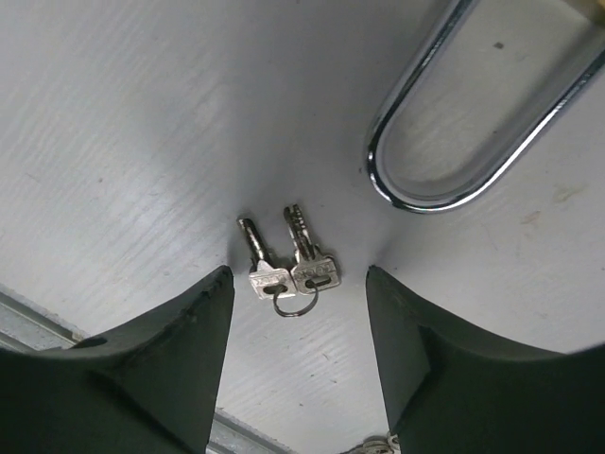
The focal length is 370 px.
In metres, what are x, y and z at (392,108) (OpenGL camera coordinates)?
(0.026, 0.036, -0.109)

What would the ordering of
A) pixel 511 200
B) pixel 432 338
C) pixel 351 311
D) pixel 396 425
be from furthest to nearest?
pixel 351 311 > pixel 511 200 > pixel 396 425 > pixel 432 338

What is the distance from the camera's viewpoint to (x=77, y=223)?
142mm

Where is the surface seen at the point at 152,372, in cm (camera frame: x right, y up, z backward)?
(-2.8, -2.7, -6.8)

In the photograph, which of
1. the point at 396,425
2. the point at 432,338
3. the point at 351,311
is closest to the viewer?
the point at 432,338

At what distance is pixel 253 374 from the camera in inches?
7.54

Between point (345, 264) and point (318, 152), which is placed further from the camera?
point (345, 264)

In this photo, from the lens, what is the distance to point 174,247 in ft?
0.481

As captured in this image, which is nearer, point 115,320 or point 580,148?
point 580,148

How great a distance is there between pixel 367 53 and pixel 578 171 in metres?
0.082

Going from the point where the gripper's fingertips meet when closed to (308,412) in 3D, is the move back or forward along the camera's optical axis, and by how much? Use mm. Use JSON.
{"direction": "forward", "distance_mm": 60}

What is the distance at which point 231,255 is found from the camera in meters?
0.148

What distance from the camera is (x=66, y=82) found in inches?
4.41

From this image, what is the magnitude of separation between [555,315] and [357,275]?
3.56 inches

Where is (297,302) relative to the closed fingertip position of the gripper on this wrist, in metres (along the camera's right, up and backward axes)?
(-0.001, -0.014, -0.012)

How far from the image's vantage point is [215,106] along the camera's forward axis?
114mm

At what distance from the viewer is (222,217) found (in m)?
0.138

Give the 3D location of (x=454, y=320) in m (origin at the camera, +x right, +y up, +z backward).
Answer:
(0.037, -0.022, -0.091)

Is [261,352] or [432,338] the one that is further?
[261,352]

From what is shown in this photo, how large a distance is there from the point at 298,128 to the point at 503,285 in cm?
10.6

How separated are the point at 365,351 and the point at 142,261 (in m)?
0.110

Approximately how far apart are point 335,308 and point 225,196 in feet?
0.228

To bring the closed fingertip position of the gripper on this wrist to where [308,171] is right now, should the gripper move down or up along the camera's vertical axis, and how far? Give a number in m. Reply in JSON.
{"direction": "up", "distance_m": 0.037}

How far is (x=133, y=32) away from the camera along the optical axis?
0.340 ft

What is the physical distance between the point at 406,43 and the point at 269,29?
0.039 metres

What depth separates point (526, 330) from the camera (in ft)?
0.542

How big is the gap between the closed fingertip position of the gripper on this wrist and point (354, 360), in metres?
0.063
